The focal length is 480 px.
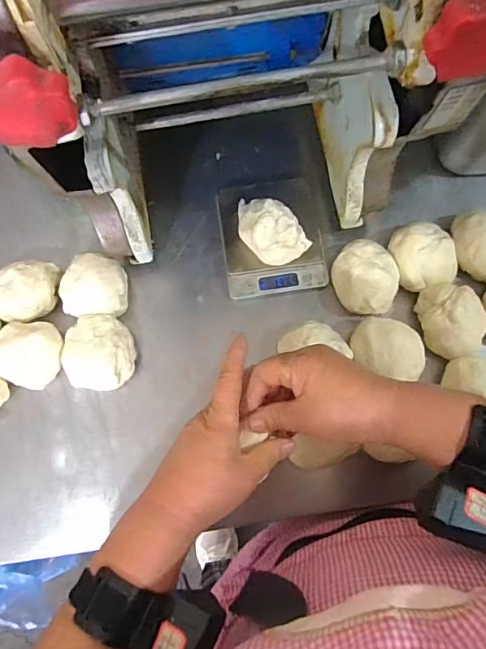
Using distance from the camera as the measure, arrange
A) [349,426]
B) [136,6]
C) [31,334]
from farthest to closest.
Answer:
[31,334] > [349,426] > [136,6]

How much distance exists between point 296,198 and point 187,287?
0.498 feet

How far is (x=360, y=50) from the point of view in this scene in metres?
0.37

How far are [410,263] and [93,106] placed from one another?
0.33 meters

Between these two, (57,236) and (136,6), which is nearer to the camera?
(136,6)

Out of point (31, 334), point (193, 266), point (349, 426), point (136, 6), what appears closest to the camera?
point (136, 6)

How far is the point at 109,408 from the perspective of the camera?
49.0 cm

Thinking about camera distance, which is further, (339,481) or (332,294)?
(339,481)

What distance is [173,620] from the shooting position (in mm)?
302

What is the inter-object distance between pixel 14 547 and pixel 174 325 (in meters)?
0.26

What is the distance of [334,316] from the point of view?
1.675 feet

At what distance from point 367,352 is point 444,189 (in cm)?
22.4

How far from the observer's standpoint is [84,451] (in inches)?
19.01

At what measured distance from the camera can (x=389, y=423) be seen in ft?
1.08

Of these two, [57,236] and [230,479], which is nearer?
[230,479]

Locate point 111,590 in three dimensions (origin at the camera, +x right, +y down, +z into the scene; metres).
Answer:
(-0.085, 0.171, 0.311)

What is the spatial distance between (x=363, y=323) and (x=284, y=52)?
0.25m

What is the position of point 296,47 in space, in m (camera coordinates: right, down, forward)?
(0.045, -0.236, 0.411)

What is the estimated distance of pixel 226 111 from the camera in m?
0.42

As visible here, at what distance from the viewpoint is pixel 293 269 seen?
0.51 meters

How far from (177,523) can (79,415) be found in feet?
0.67

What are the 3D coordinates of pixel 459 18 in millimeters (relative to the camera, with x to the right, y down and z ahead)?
(93, -131, 207)

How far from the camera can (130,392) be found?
493 millimetres
